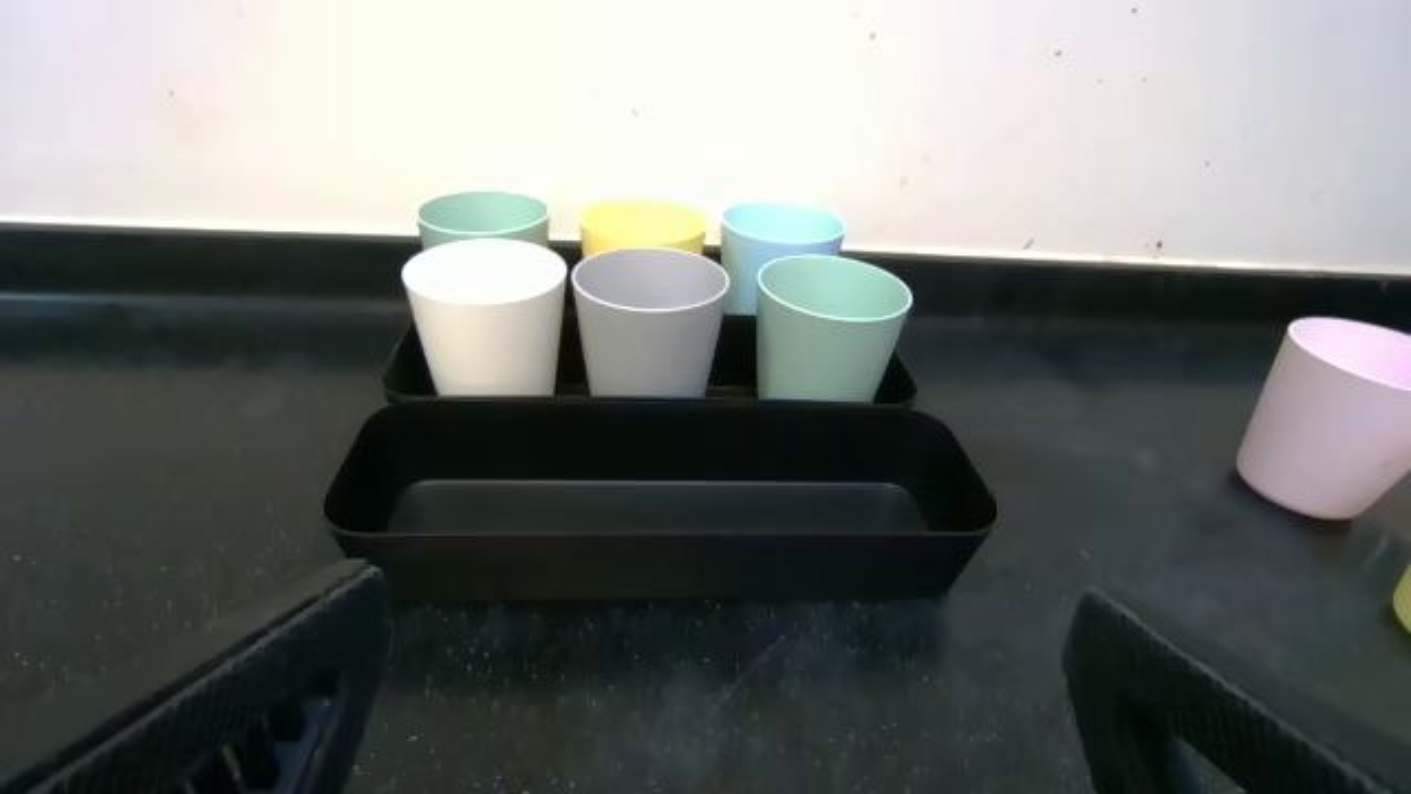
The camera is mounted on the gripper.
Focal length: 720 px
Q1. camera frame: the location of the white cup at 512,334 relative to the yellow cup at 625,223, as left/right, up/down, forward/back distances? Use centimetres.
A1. left: 4.2, down: 8.5, back: 13.3

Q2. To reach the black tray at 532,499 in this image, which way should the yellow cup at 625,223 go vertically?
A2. down

